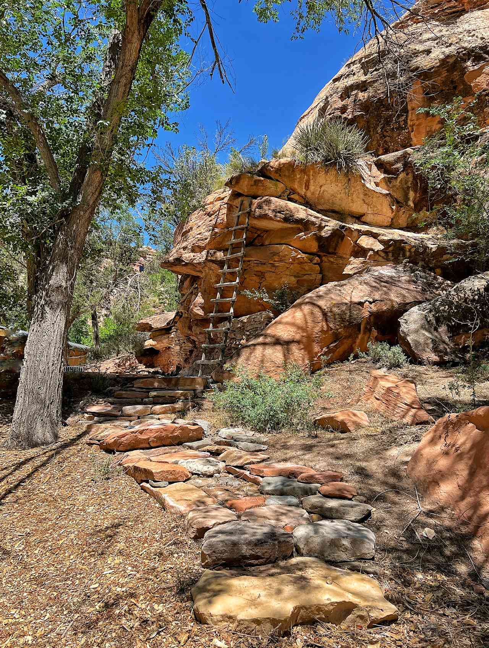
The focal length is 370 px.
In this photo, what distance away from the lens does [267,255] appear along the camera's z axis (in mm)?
8977

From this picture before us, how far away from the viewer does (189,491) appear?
9.62 feet

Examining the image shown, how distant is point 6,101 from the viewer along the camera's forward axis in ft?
18.3

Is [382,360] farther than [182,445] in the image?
Yes

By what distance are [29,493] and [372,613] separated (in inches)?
122

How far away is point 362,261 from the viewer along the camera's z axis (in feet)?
28.3

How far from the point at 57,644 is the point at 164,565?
0.60 m

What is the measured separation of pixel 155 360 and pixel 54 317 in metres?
9.67

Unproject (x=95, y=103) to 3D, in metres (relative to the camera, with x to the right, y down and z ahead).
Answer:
(-2.30, -3.41, 5.67)

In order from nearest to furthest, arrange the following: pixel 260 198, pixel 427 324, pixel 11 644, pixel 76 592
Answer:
pixel 11 644 < pixel 76 592 < pixel 427 324 < pixel 260 198

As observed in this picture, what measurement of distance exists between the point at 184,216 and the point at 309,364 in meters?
3.58

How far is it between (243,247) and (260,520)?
7219 millimetres

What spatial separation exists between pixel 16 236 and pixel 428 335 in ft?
21.8

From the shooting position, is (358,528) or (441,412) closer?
(358,528)

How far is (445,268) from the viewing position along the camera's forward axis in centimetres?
833

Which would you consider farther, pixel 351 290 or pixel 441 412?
pixel 351 290

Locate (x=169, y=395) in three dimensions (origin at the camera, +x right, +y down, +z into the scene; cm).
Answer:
(-135, 128, 658)

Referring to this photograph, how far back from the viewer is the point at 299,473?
3.05 metres

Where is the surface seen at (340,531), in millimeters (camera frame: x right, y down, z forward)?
(560, 1211, 2139)

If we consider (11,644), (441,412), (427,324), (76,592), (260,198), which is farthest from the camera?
(260,198)

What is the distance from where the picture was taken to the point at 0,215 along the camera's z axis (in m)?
4.91

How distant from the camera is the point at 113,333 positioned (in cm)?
1641

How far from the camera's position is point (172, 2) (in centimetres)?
557
